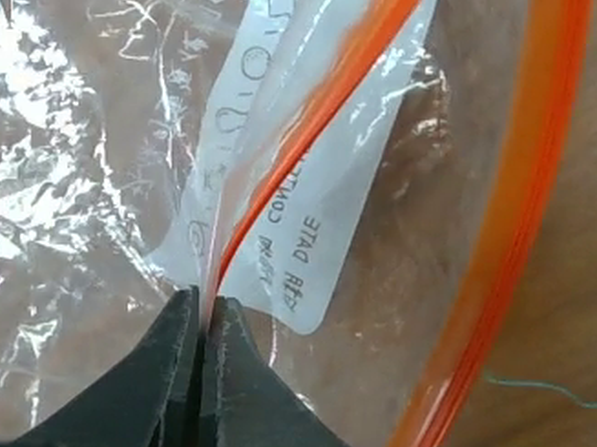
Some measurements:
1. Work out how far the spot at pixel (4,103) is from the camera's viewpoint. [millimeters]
~229 millimeters
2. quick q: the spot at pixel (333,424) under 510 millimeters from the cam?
Yes
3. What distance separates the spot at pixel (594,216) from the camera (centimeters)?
~17.9 centimeters
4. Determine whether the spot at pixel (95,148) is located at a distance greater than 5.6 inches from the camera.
Yes
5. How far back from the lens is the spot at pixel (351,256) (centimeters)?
~19.8 centimeters
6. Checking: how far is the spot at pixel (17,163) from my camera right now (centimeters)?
~23.0 centimeters
